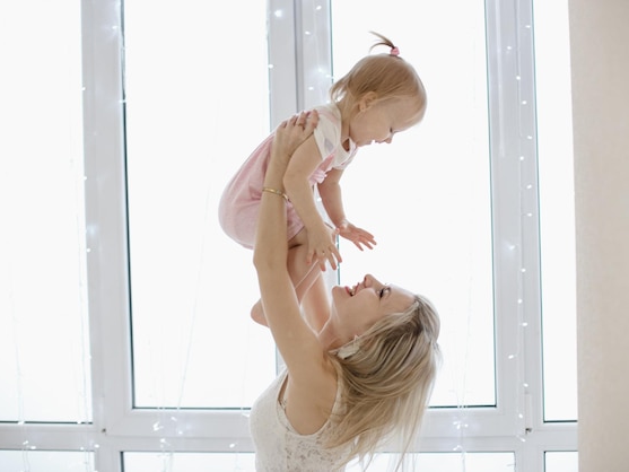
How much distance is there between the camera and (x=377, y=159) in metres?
2.59

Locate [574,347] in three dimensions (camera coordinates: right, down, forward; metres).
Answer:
(0.90, 0.39, 2.64)

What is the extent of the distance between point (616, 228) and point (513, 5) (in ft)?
3.52

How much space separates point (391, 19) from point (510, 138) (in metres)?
0.57

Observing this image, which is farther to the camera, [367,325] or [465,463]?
[465,463]

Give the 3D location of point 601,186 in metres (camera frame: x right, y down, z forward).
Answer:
(0.70, -0.12, 1.85)

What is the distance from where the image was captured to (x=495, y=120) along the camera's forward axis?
255 cm

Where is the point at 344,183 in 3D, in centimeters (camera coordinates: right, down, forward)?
(10, -18, 261)

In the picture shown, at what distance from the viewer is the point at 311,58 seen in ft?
8.47

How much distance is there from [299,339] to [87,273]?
1.42 metres

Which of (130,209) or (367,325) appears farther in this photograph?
(130,209)

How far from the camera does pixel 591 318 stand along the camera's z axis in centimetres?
195

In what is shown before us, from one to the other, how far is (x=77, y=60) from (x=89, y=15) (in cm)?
16

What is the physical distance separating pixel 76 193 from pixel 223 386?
857 mm

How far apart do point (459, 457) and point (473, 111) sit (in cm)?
119

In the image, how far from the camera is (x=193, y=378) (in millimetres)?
2714

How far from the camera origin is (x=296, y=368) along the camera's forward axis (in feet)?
5.17

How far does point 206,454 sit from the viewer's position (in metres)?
2.75

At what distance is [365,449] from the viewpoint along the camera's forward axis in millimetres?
1639

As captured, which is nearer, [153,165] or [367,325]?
[367,325]

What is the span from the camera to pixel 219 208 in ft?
5.59
